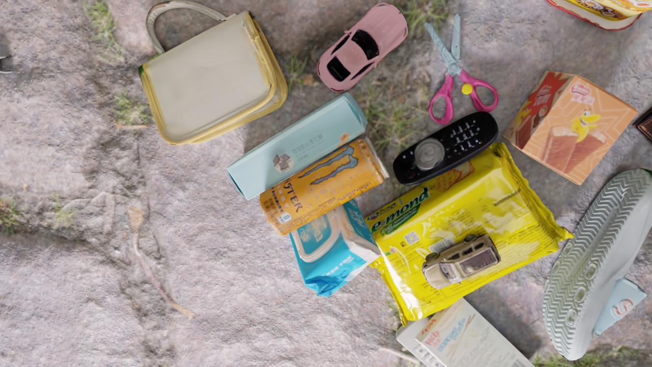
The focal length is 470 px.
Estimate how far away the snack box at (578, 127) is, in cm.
53.0
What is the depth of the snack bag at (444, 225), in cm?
59.6
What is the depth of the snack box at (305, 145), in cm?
58.0
